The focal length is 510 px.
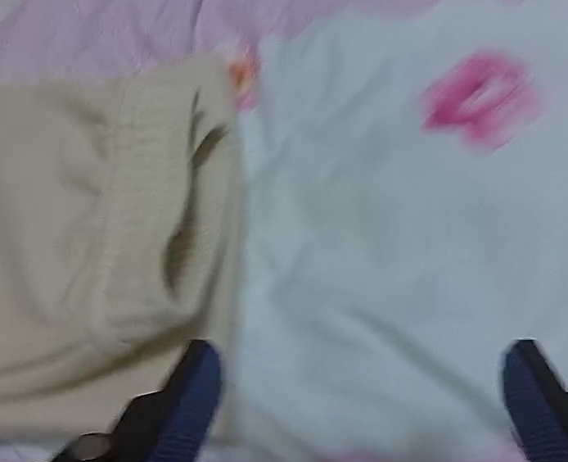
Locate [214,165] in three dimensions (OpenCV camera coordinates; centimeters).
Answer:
(-4.1, -3.8, 29.1)

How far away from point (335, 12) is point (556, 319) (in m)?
0.235

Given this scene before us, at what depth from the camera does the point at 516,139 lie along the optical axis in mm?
237

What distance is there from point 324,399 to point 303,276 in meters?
0.065

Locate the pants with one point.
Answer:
(43, 237)

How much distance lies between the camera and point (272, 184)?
28.8 centimetres

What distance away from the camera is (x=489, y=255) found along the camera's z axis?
8.80 inches

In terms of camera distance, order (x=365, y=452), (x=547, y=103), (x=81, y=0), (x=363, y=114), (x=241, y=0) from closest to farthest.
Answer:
(x=365, y=452) < (x=547, y=103) < (x=363, y=114) < (x=241, y=0) < (x=81, y=0)

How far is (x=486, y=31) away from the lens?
269mm

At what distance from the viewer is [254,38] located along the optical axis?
1.084ft

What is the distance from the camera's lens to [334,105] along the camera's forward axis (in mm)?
289

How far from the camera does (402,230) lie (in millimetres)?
246

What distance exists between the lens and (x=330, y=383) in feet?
0.756

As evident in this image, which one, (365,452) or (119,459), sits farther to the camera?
(365,452)

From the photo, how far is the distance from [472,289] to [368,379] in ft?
0.210

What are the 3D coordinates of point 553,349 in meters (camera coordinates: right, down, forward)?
(0.118, 0.054, 0.198)

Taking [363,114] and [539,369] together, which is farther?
[363,114]

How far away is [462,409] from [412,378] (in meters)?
0.027
